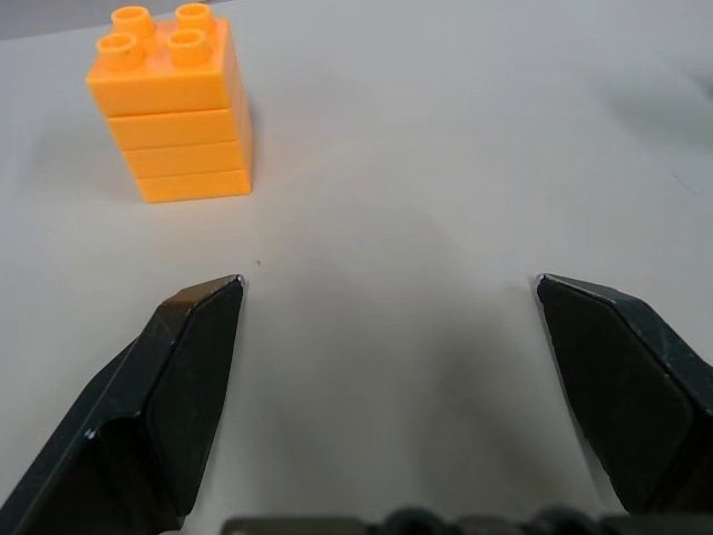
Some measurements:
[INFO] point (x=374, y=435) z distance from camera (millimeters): 84
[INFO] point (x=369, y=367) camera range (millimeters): 93
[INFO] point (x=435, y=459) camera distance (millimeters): 81
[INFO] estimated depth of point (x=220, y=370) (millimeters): 86
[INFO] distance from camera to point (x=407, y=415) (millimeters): 87
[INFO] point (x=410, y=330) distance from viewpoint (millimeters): 100
